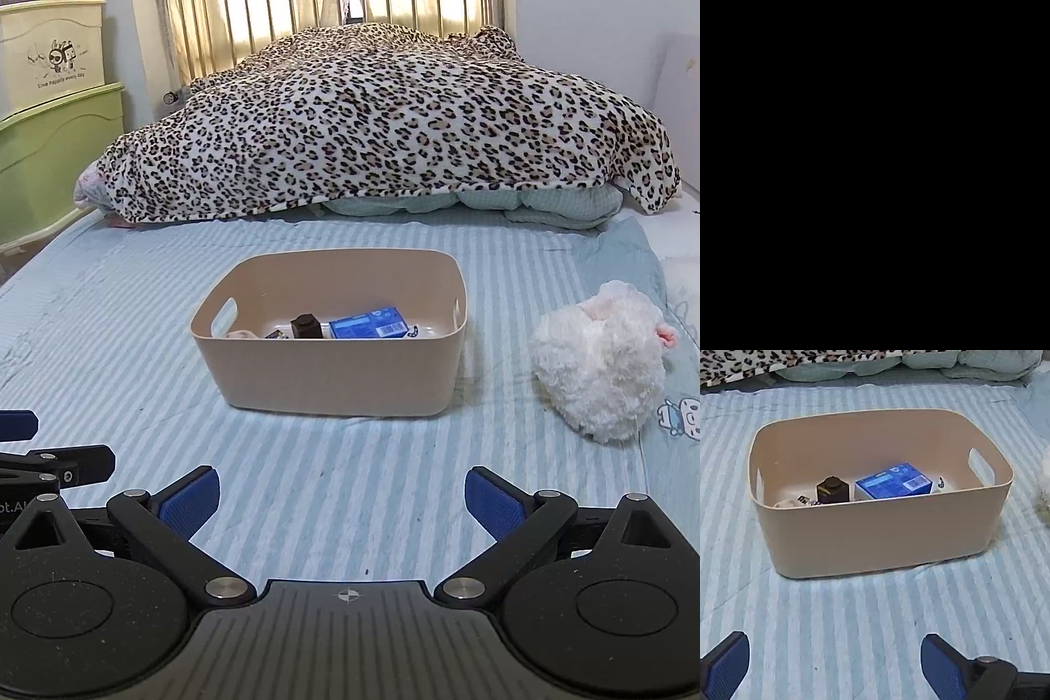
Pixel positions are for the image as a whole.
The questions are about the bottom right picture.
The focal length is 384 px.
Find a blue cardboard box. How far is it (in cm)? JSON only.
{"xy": [893, 481], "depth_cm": 52.7}
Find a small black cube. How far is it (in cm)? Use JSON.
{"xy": [832, 488], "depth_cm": 51.0}
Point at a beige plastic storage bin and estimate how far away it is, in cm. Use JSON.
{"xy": [882, 542], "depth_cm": 41.1}
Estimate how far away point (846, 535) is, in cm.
39.4
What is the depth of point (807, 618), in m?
0.41
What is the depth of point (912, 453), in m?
0.56
